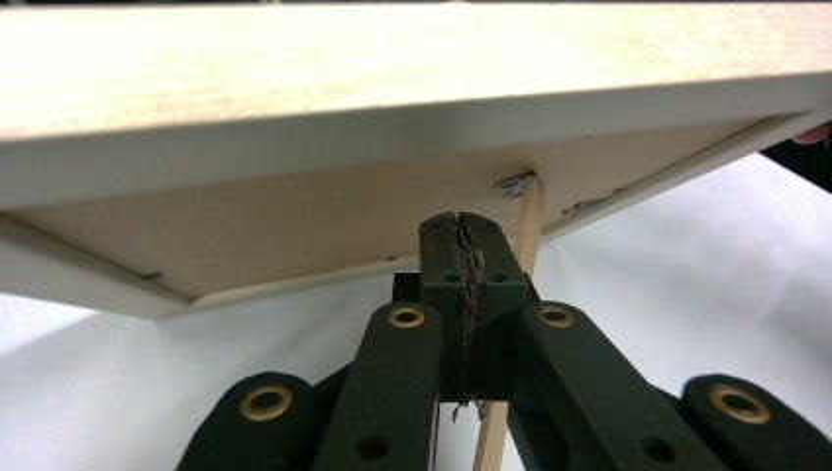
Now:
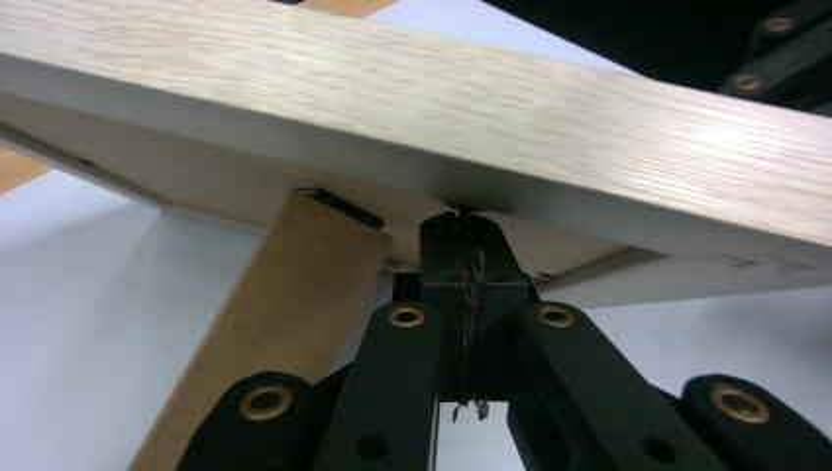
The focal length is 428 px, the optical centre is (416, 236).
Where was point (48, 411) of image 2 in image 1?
[170, 344]
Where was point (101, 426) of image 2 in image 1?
[216, 366]
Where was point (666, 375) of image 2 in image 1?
hidden
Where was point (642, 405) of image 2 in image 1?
on the gripper
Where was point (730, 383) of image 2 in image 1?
on the gripper
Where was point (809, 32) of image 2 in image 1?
out of view
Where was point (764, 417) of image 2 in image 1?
on the gripper
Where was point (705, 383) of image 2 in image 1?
on the gripper
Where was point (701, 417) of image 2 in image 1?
on the gripper
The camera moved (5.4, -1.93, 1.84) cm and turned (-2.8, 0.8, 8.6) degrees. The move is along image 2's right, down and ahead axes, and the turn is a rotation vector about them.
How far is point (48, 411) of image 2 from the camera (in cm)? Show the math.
Match in image 1: (170, 344)
Lens distortion: small
Corrected for the turn = (170, 344) rotated by (2.8, -0.8, -8.6) degrees = (183, 358)
Parallax in x = 183 - 48 = 135 px
Pixels from centre = 183 - 416 = -233 px
Depth = (focal length * move right - pixels from centre * move ahead) / parallax = (428 * 5.4 - (-233) * 1.84) / 135 = (2311.2 - (-428.72)) / 135 = 2739.92 / 135 = 20.3 cm
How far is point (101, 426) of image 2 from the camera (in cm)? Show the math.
Match in image 1: (216, 366)
Lens distortion: small
Corrected for the turn = (216, 366) rotated by (2.8, -0.8, -8.6) degrees = (232, 373)
Parallax in x = 232 - 101 = 131 px
Pixels from centre = 232 - 416 = -184 px
Depth = (focal length * move right - pixels from centre * move ahead) / parallax = (428 * 5.4 - (-184) * 1.84) / 131 = (2311.2 - (-338.56)) / 131 = 2649.76 / 131 = 20.2 cm
